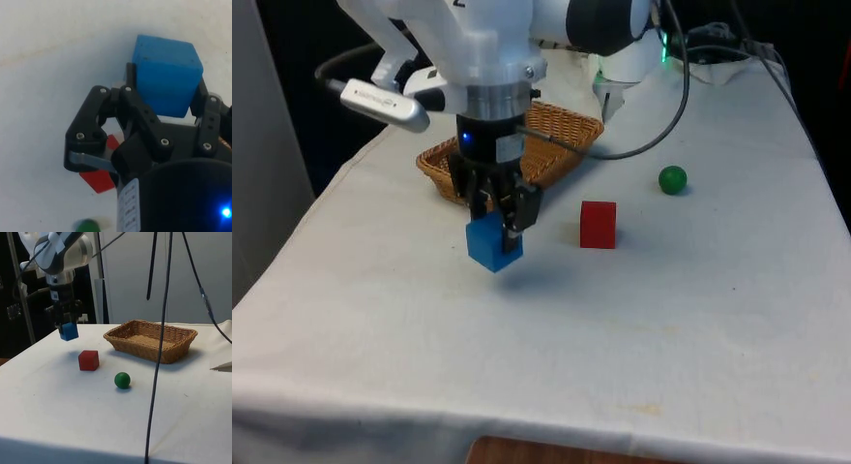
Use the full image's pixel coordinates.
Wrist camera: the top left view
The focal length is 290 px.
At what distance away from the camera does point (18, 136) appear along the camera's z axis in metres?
0.390

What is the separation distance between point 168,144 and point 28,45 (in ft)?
0.756

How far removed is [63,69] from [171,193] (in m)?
0.250

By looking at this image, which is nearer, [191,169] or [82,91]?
[191,169]

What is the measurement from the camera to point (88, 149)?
14.9 cm

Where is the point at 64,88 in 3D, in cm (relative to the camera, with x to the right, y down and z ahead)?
(-5.9, -3.2, 34.7)

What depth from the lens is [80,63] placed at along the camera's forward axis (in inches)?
12.90

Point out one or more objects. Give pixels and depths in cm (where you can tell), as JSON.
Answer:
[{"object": "green ball", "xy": [87, 226]}, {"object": "blue cube", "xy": [167, 77], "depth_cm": 20.0}, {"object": "red cube", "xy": [97, 176], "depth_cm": 36.8}]

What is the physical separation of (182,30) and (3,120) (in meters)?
0.239

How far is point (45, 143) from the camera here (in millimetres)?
399

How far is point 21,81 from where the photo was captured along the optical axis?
34.1 centimetres

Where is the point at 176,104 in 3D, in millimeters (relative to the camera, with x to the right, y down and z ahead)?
(45, -9, 213)

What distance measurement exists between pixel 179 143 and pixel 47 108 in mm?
249

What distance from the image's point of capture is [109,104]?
0.187 m

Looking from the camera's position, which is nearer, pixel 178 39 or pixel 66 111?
pixel 178 39

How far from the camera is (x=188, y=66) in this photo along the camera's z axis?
0.195m

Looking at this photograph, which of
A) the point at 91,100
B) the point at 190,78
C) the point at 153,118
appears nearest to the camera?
the point at 153,118

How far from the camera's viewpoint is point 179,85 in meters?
0.203
